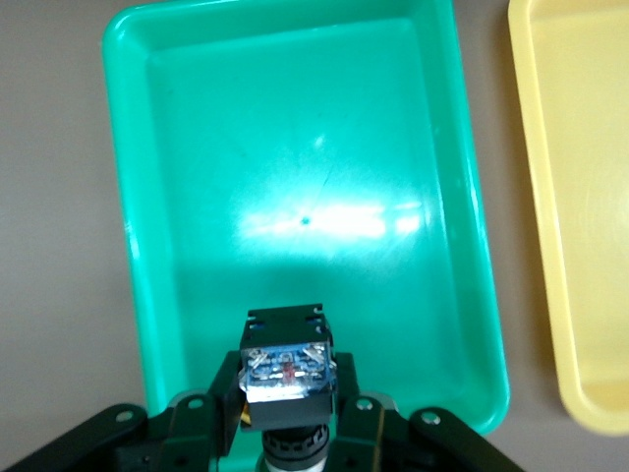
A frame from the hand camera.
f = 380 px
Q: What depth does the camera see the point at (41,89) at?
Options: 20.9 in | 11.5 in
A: 11.5 in
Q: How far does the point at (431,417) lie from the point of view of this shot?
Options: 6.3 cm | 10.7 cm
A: 10.7 cm
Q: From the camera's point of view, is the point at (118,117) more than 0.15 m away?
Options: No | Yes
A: Yes
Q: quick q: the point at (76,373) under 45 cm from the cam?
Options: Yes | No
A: Yes
